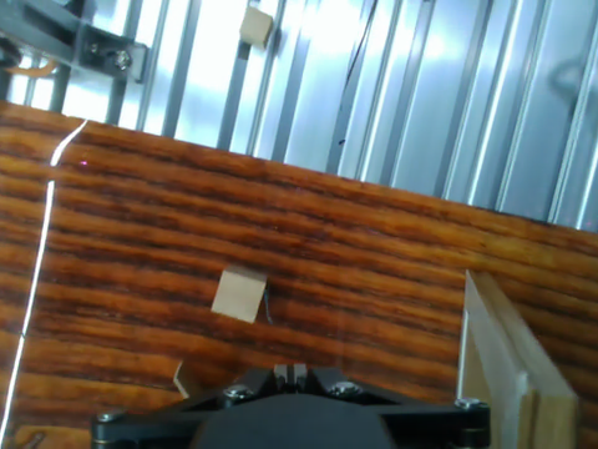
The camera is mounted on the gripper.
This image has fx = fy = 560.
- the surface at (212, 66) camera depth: 40.1cm.
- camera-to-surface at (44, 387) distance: 41.5cm.
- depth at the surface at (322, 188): 40.6cm.
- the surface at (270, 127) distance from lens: 40.4cm.
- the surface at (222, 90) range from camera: 40.2cm.
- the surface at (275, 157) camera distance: 40.6cm.
